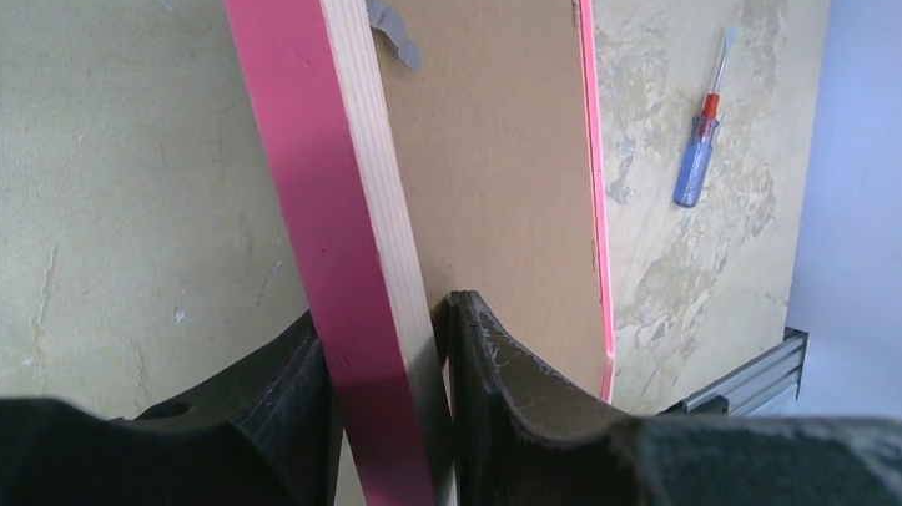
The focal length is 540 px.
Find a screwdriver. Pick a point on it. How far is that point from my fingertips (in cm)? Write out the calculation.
Where the fingertips would meet: pixel (401, 302), depth ≈ 14.8 cm
Screwdriver: pixel (699, 150), depth ≈ 47.8 cm
Forward = object depth - fingertip depth = 47.8 - 14.8 = 33.0 cm
Right of the fingertips ≈ 24.9 cm
Down from the fingertips ≈ -8.0 cm
Straight-line distance = sqrt(forward^2 + right^2 + down^2) = sqrt(33.0^2 + 24.9^2 + (-8.0)^2) = 42.1 cm
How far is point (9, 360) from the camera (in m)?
0.235
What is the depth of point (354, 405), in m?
0.110
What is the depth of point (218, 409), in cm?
7.3
